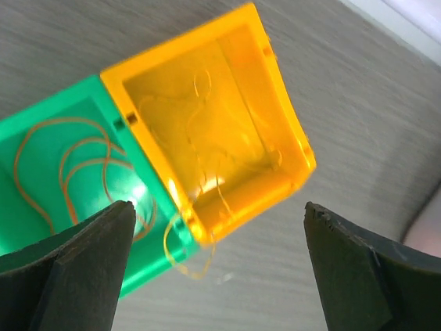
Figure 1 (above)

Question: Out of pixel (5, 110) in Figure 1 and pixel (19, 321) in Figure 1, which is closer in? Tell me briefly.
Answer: Closer: pixel (19, 321) in Figure 1

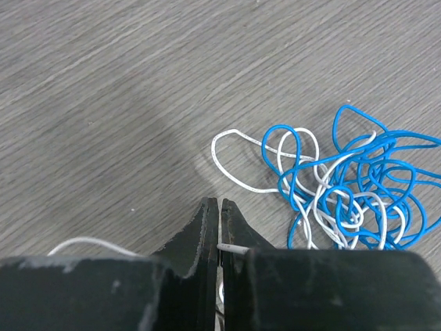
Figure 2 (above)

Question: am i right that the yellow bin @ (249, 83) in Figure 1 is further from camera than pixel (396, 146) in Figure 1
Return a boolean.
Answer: False

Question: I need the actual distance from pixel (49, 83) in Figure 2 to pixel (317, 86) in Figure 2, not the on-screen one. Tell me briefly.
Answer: 15.1 cm

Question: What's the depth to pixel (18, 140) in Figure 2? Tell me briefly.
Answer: 15.6 cm, roughly.

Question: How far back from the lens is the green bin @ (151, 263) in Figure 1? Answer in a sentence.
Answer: That's 27.8 cm.

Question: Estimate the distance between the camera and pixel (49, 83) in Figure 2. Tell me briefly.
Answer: Close to 15.9 cm.

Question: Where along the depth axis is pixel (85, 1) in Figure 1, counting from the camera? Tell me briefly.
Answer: Roughly 25.7 cm.

